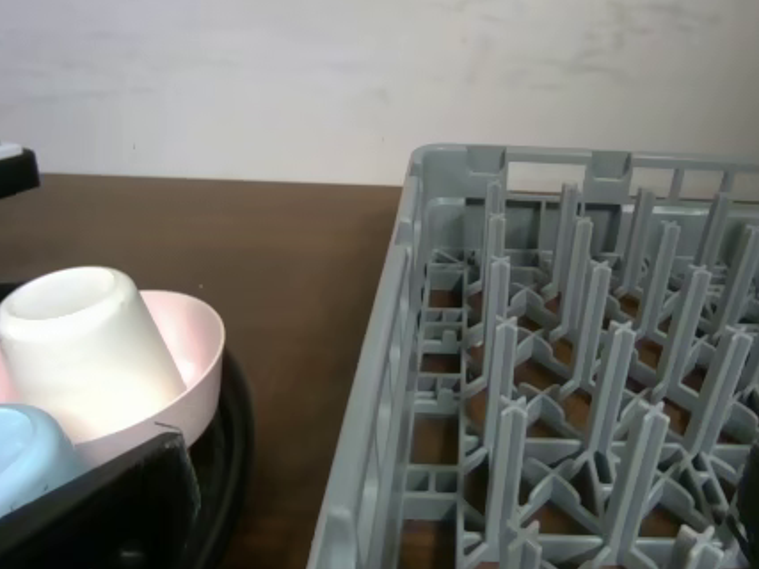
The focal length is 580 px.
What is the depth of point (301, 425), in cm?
32.6
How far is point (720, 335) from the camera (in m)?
0.387
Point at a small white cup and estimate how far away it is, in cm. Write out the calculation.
Location: (89, 363)
Edges: (45, 276), (120, 427)
Size in pixels = √((120 - 45)² + (427 - 276)²) = 169 px
Real size ≈ 8.4 cm
Depth = focal length × real size / size in pixels = 580 × 8.4 / 169 = 28.8 cm
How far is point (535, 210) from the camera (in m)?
0.453
